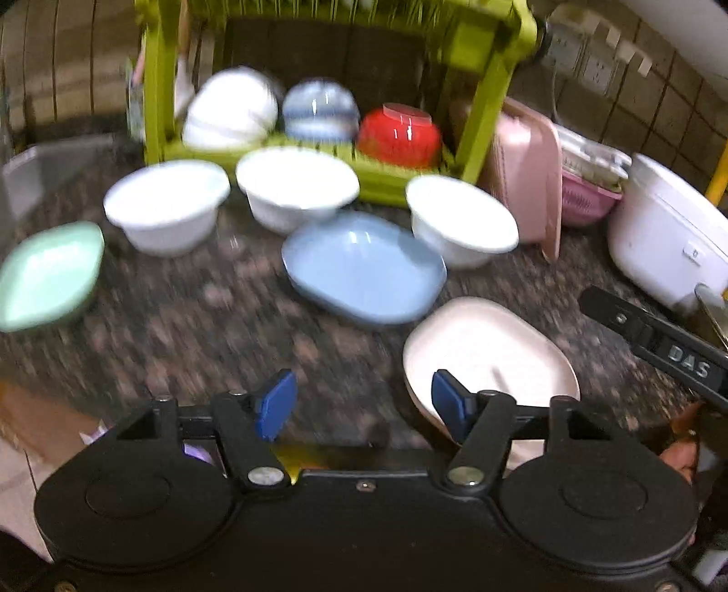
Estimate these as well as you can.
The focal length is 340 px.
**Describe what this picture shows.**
A black gripper is held in front of a speckled kitchen counter with bowls and plates on it, and a green rack holding more bowls stands at the back.

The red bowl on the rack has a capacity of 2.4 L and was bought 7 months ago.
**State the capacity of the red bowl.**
2.4 L

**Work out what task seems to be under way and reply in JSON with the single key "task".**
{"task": "handling or sorting dishes on a kitchen counter"}

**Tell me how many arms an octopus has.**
An octopus has eight arms.

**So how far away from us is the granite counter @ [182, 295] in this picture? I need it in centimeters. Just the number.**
25.5

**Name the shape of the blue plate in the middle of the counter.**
A rounded square

